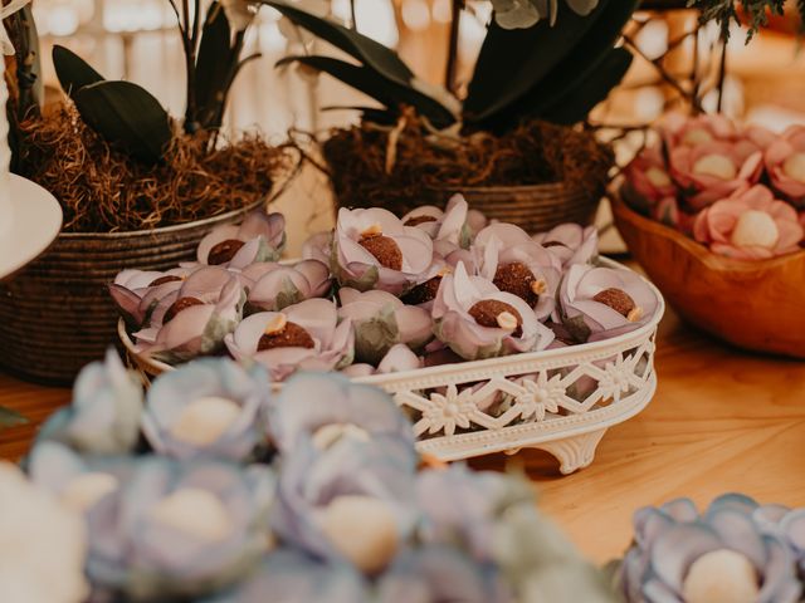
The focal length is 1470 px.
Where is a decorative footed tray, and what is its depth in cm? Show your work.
Pixel: (518, 395)
Opposite edges: (149, 380), (654, 387)
Size in pixels = sqrt((654 - 149)**2 + (387 - 380)**2) = 505 px
Physical size ~ 23.6 cm
Distance = focal length * physical size / size in pixels = 1470 * 23.6 / 505 = 68.7 cm
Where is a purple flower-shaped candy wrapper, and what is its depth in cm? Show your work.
Pixel: (294, 339)
Opposite edges: (227, 342), (354, 336)
Size in pixels = sqrt((354 - 227)**2 + (342 - 336)**2) = 127 px
Physical size ~ 5.7 cm
Distance = focal length * physical size / size in pixels = 1470 * 5.7 / 127 = 66.0 cm
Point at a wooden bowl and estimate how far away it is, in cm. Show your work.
Pixel: (723, 285)
Opposite edges: (615, 220), (804, 331)
Size in pixels = sqrt((804 - 615)**2 + (331 - 220)**2) = 219 px
Physical size ~ 12.6 cm
Distance = focal length * physical size / size in pixels = 1470 * 12.6 / 219 = 84.6 cm
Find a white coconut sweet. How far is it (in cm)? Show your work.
Pixel: (361, 530)
Opposite edges: (331, 503), (391, 558)
Size in pixels = sqrt((391 - 331)**2 + (558 - 503)**2) = 81 px
Physical size ~ 2.9 cm
Distance = focal length * physical size / size in pixels = 1470 * 2.9 / 81 = 52.6 cm
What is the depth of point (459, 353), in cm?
67.8
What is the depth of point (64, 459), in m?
0.524
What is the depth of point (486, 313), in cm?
67.8
